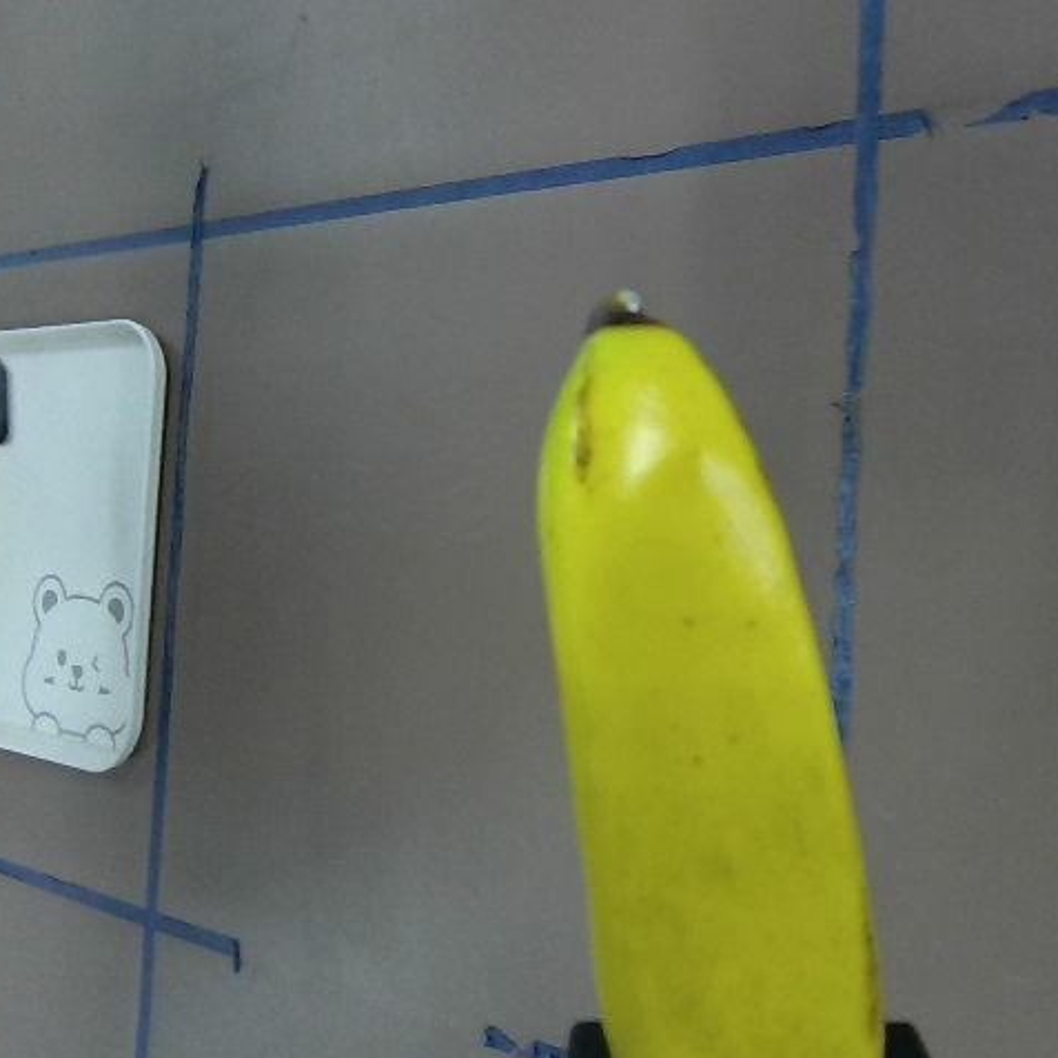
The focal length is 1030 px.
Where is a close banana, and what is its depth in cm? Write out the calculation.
Pixel: (719, 837)
Edge pixels: (562, 703), (822, 669)
Size in pixels = √((822 − 562)² + (703 − 669)²) = 262 px
Physical size ≈ 3.3 cm
Depth = focal length × physical size / size in pixels = 1030 × 3.3 / 262 = 13.0 cm
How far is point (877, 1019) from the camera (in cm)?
12.6
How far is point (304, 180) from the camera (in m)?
0.558
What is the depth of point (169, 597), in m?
0.595
